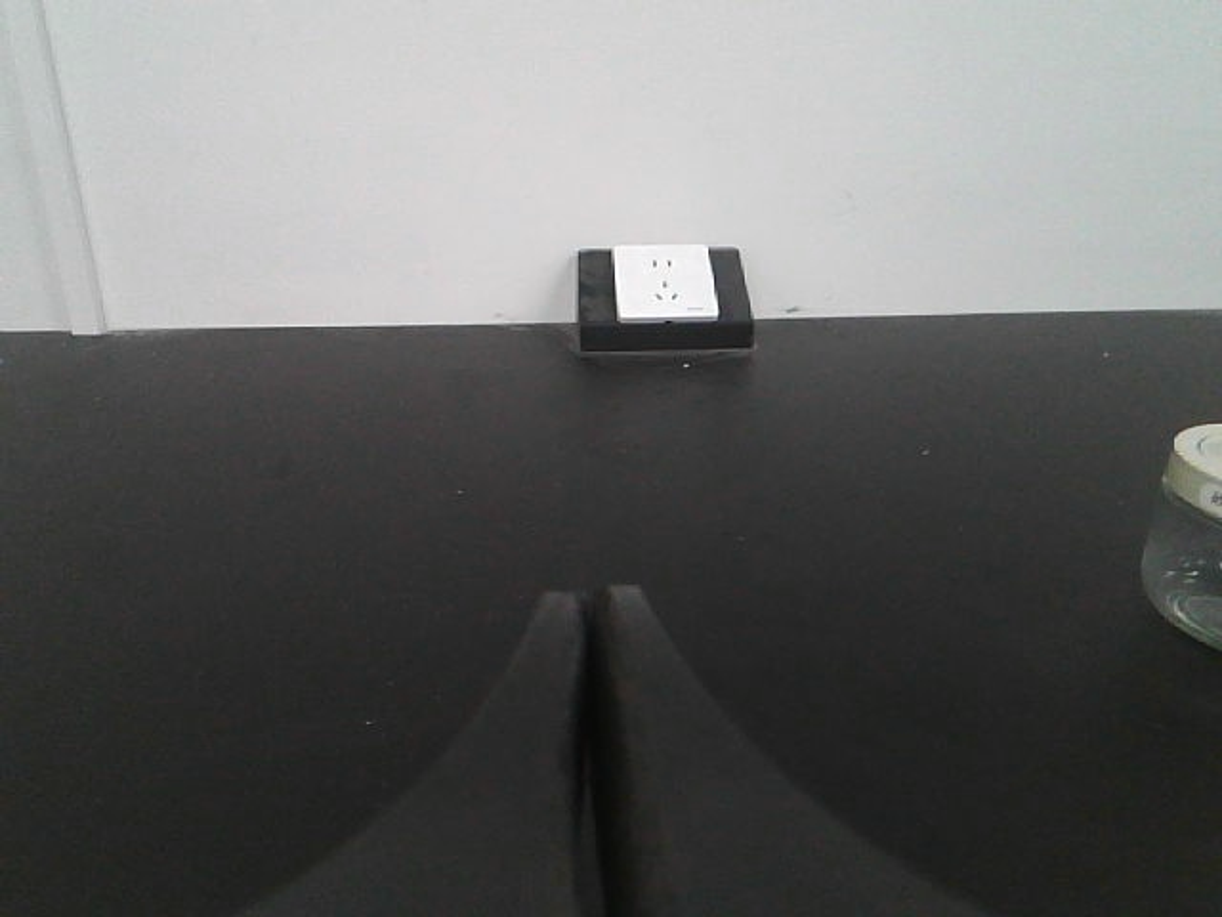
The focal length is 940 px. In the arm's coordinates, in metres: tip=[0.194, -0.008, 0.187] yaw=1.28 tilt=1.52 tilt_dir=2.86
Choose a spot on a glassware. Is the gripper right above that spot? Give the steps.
Glassware: pixel (1188, 554)
Where the gripper would land: below the image
Gap right in the image: about 0.256 m
Gap up in the image: about 0.237 m
Image right, in the arm's axes = (cos(yaw), sin(yaw)) = (cos(1.28), sin(1.28)) = (0.287, 0.958)
Image up, in the arm's axes = (-sin(yaw), cos(yaw)) = (-0.958, 0.287)
Move = gap right * image right + gap up * image up = 0.256 * (0.287, 0.958) + 0.237 * (-0.958, 0.287) = (-0.154, 0.313) m
Goal = tip + move = (0.194, -0.008) + (-0.154, 0.313) = (0.040, 0.305) m
Distance to move = sqrt((-0.154)^2 + 0.313^2) = 0.349 m
Lined up (within 0.02 m)? 0.349 >= 0.02, so no
